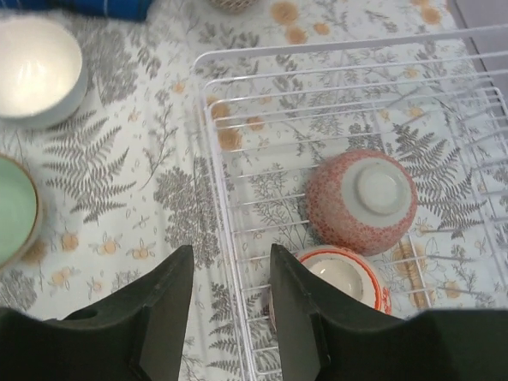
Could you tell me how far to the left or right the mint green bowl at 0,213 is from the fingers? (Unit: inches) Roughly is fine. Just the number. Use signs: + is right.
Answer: -10
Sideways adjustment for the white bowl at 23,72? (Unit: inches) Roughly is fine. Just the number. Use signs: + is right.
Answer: -10
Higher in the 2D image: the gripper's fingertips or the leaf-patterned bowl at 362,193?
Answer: The leaf-patterned bowl at 362,193.
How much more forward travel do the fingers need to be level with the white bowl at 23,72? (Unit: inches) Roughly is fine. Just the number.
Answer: 11
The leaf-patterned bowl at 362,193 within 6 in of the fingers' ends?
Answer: No.
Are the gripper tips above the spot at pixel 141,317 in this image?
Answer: Yes.
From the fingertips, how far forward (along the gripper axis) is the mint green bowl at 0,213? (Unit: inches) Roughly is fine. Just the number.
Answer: 6
